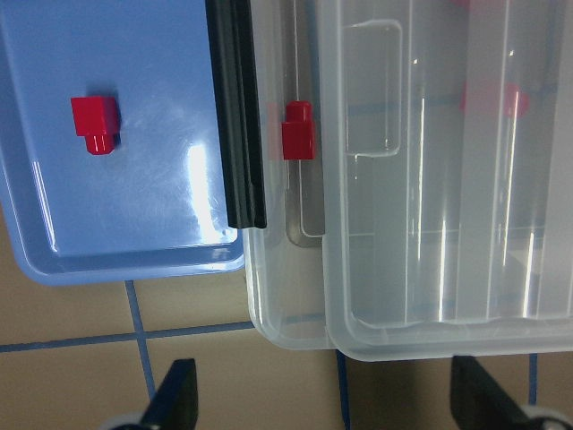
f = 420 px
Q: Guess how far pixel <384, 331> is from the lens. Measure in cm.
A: 32.4 centimetres
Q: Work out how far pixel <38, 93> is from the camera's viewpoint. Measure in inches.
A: 17.1 inches
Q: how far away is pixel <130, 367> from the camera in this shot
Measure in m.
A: 0.515 metres
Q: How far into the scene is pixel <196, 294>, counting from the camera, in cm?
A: 49.0 centimetres
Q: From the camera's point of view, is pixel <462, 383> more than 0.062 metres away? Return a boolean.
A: true
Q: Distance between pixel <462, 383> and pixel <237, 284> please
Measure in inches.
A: 14.7 inches
